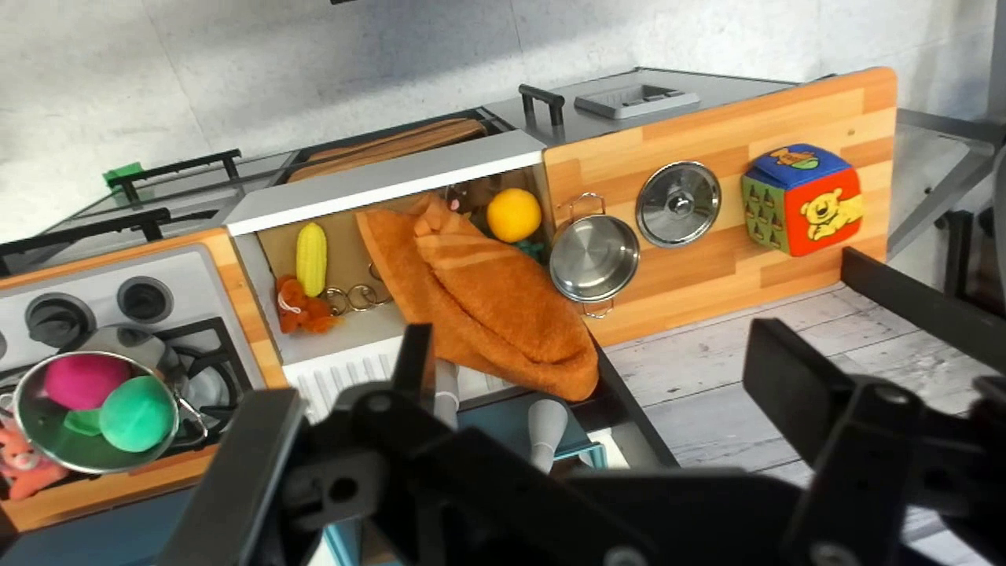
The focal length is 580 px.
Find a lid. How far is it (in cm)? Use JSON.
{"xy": [679, 204], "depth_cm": 60.7}
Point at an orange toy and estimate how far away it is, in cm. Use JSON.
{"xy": [302, 309], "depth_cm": 62.6}
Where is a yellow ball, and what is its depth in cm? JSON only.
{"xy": [515, 214], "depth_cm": 61.7}
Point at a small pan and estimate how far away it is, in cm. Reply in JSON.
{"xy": [593, 259], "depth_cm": 60.4}
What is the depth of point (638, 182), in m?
0.59
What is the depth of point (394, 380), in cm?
12.5
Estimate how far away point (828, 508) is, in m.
0.08
